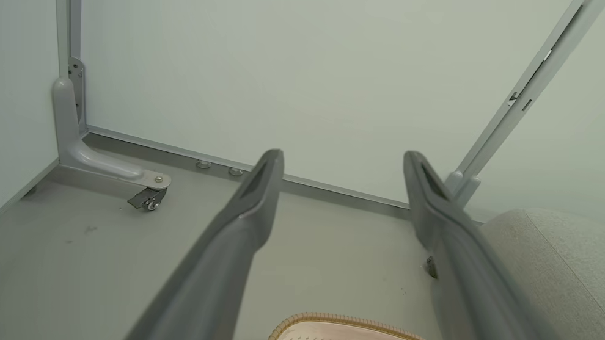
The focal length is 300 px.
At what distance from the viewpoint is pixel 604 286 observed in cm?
41.4

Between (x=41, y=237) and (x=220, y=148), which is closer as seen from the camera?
(x=41, y=237)

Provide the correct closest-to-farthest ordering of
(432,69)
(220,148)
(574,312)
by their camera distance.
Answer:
(574,312) → (432,69) → (220,148)

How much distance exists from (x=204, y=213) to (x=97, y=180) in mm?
233

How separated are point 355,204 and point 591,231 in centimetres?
57.2

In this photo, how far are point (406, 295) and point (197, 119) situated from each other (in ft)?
2.117

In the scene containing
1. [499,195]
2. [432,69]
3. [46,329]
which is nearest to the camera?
[46,329]

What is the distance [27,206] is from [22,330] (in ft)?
0.820

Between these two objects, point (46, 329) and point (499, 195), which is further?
point (499, 195)

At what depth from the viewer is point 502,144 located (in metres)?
0.760

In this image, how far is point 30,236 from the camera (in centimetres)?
57.5

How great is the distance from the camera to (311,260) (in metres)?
0.724

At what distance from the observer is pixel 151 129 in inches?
28.66

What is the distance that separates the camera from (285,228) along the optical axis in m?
0.774

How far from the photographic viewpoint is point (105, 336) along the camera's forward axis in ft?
1.634

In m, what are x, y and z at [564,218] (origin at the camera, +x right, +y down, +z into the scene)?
(0.524, 0.101, 0.546)

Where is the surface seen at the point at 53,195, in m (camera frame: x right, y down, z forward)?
(-0.507, 0.050, 0.653)

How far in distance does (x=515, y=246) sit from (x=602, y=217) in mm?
771

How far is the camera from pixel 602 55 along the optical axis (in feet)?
1.986

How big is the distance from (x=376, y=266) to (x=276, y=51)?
22.40 inches

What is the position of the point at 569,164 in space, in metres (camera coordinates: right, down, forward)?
(0.791, -0.012, 0.798)

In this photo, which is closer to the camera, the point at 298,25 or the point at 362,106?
the point at 298,25

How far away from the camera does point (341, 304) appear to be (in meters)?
0.657
